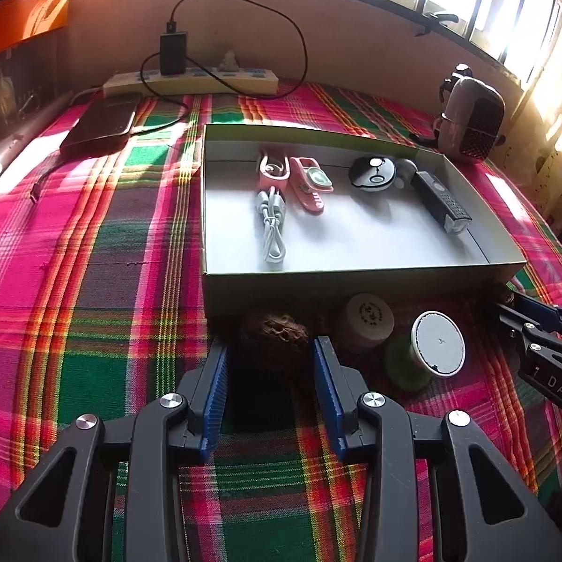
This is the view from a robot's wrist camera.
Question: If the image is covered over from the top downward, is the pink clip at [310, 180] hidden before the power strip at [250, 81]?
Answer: no

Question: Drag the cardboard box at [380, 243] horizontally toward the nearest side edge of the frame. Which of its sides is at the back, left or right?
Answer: left

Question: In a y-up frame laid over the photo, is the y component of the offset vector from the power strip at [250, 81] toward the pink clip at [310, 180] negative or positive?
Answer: negative

